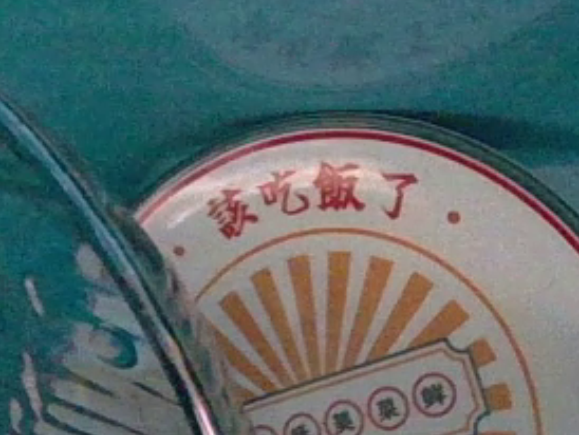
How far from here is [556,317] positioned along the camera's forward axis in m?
0.198

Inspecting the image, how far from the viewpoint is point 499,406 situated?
0.203 metres

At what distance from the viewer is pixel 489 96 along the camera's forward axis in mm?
196

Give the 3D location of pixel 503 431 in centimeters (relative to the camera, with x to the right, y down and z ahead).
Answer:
(5.3, 5.3, 20.1)

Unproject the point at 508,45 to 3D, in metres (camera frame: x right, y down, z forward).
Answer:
(0.043, -0.034, 0.168)

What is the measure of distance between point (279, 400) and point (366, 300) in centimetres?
3.7

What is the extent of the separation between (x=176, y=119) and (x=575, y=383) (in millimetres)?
124

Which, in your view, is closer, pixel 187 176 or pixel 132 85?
pixel 132 85

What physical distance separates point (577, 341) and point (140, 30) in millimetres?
122

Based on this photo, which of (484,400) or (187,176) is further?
(187,176)

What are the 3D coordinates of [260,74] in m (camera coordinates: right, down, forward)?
(-0.007, -0.033, 0.198)

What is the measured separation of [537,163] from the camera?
0.227 metres

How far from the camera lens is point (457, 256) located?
0.211 meters

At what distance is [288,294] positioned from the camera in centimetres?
23.1

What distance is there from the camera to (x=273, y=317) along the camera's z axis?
232mm

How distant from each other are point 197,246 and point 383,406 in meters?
0.071

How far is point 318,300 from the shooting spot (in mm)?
227

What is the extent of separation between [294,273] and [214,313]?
2.8 centimetres

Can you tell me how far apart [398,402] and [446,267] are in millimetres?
37

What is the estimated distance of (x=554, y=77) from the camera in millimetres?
181

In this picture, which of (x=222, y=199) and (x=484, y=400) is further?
(x=222, y=199)
